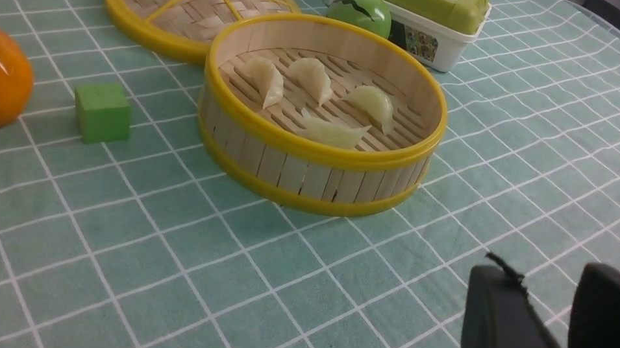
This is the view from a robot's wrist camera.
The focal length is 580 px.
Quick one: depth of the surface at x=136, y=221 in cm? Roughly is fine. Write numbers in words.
forty-four centimetres
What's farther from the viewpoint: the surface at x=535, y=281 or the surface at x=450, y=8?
the surface at x=450, y=8
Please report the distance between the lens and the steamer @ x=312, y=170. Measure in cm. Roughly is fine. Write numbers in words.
forty-five centimetres
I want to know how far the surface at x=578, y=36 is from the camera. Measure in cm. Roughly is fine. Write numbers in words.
one hundred five centimetres
